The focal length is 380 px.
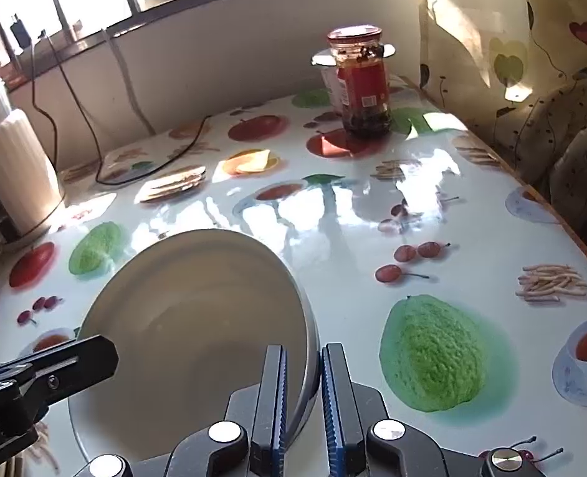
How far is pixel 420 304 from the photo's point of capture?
0.264m

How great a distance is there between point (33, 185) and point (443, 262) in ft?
1.745

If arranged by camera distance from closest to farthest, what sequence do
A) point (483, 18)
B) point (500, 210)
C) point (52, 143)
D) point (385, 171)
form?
1. point (500, 210)
2. point (385, 171)
3. point (483, 18)
4. point (52, 143)

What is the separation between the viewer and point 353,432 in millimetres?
76

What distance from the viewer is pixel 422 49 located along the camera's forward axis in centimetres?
54.8

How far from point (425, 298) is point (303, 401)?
0.615ft

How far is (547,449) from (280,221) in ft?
0.979

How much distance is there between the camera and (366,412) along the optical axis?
0.083m

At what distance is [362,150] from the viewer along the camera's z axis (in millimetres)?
446

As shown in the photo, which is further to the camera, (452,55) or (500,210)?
(452,55)

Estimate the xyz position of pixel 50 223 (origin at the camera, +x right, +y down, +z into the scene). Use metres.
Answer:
(-0.362, -0.026, 0.489)

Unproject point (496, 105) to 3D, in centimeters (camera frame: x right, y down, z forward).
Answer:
(30.8, -20.6, 50.3)

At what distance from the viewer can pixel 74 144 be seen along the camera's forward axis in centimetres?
65.8

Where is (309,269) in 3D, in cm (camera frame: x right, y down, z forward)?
(1.3, 2.5, 31.6)

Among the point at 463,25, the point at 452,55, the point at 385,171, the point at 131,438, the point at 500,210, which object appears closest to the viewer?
the point at 131,438

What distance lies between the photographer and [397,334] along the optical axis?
0.250 m

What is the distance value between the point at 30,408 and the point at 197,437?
0.177 feet

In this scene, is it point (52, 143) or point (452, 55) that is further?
point (52, 143)

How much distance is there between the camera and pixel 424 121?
471 mm

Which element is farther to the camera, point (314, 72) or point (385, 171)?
point (314, 72)

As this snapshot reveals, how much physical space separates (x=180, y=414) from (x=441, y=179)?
0.329 meters

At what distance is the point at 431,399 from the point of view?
0.684 ft

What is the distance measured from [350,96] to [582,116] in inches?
14.84
